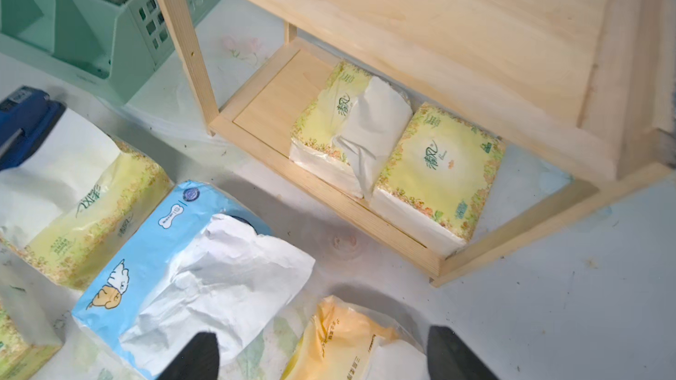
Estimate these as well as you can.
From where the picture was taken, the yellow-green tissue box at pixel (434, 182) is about 0.295 m away.
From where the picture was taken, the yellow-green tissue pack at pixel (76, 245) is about 0.270 m away.
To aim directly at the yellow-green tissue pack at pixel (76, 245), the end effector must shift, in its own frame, down.
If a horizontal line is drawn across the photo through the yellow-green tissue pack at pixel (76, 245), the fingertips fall below it.
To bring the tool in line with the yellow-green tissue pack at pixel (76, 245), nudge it left.
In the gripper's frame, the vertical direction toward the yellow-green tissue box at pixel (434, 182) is down.
